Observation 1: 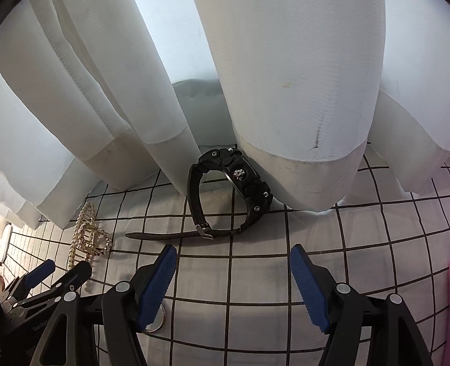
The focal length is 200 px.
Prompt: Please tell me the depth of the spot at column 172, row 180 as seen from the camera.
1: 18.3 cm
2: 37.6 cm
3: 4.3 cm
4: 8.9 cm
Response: 1

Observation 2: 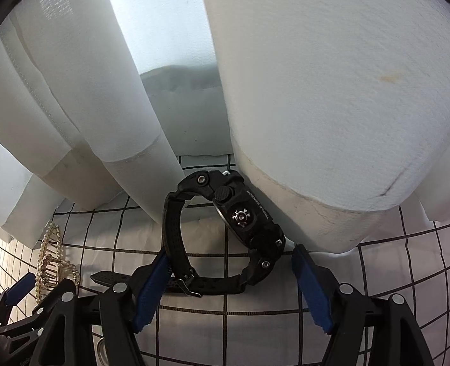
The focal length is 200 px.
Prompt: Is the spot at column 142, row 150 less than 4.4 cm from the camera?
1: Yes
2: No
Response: 2

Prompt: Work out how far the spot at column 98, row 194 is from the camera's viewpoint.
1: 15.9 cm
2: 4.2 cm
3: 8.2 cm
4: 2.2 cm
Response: 1

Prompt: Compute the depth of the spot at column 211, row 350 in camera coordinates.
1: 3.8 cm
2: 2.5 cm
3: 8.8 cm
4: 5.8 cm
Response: 3

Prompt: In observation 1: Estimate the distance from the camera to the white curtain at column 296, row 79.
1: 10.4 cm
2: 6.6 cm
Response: 2

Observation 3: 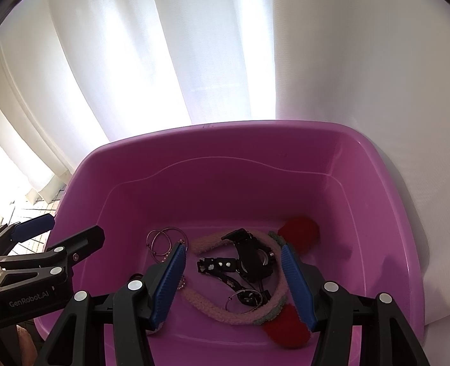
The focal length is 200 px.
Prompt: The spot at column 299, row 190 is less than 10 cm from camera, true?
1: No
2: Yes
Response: 1

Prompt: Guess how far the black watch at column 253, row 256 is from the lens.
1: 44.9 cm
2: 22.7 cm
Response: 2

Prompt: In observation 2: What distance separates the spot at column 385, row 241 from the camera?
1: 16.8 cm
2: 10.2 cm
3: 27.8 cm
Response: 2

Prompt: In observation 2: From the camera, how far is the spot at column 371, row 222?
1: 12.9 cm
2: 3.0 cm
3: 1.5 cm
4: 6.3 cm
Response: 4

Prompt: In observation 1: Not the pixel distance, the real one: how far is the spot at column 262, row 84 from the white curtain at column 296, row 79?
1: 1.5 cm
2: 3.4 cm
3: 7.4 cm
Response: 1

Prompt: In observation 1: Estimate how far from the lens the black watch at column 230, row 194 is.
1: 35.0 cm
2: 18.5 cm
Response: 2

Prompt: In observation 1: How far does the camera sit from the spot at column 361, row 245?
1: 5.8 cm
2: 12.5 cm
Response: 2

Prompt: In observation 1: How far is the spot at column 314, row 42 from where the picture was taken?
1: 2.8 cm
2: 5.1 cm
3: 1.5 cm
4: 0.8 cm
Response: 2

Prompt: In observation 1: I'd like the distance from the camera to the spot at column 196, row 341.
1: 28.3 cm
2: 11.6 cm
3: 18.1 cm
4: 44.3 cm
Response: 2

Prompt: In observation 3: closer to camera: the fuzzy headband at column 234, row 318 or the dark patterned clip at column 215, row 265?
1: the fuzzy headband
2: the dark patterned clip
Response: 1

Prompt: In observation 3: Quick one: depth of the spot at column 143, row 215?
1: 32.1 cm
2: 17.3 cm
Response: 1

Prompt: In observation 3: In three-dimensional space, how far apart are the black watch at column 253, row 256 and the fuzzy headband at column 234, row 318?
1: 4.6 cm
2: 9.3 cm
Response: 2

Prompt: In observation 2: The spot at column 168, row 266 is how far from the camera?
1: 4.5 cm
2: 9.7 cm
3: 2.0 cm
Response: 2

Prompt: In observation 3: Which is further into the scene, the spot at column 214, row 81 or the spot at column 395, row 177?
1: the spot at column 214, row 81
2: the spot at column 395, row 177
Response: 1

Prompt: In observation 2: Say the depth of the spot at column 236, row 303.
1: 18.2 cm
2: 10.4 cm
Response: 2

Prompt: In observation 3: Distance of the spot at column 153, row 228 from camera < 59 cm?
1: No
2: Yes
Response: 2

